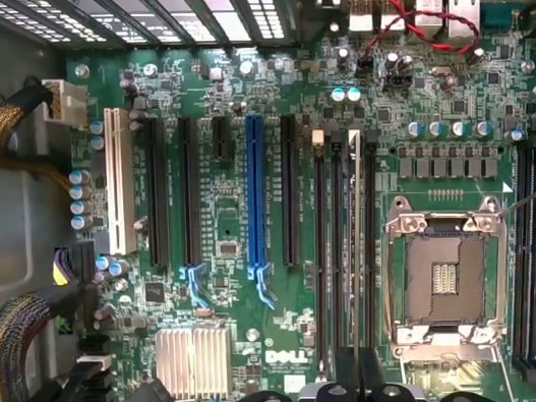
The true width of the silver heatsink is 4.6 cm.
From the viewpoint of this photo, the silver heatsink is 24.6 cm away.
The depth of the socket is 25.1 cm.
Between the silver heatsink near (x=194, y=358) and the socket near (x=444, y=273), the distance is 16.4 cm.
